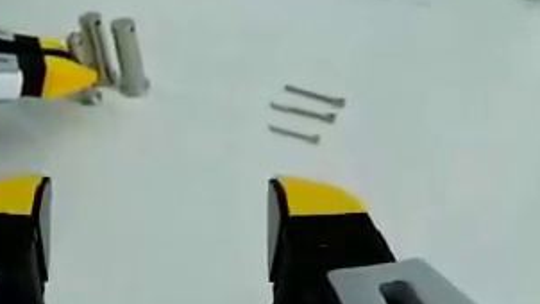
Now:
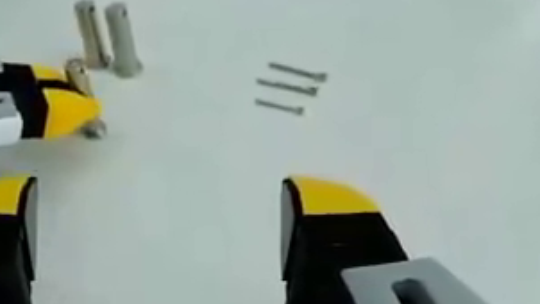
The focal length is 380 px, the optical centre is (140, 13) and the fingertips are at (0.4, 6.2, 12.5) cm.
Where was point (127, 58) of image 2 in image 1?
[134, 76]
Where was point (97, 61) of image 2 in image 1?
[102, 76]
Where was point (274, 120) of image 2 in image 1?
[288, 148]
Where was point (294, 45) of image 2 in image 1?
[309, 65]
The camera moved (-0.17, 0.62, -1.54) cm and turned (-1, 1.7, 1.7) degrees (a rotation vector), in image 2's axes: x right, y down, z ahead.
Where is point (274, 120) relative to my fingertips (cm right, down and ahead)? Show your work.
Match in image 1: (288, 148)
Lens distortion: too large to triangulate
Estimated depth ≈ 25.5 cm
Right of the camera ≈ 9.7 cm
Down from the camera ≈ 7.8 cm
From the fingertips = (right, down, depth) - fingertips = (9.7, 7.8, 25.5) - (0.4, 6.2, 12.5) = (9.3, 1.6, 13.0) cm
Would the fingertips close on that exact spot? no
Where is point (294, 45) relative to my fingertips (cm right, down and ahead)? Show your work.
Match in image 1: (309, 65)
Lens distortion: too large to triangulate
Estimated depth ≈ 33.4 cm
Right of the camera ≈ 14.4 cm
Down from the camera ≈ 3.0 cm
From the fingertips = (right, down, depth) - fingertips = (14.4, 3.0, 33.4) - (0.4, 6.2, 12.5) = (14.0, -3.2, 20.9) cm
Would the fingertips close on that exact spot? no
